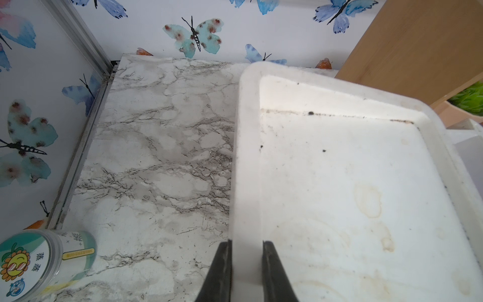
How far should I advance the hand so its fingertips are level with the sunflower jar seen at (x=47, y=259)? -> ~77 millimetres
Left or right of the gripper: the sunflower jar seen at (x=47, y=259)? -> left
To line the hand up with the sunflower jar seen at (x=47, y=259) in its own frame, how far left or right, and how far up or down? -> left by 259 millimetres, down by 129 millimetres
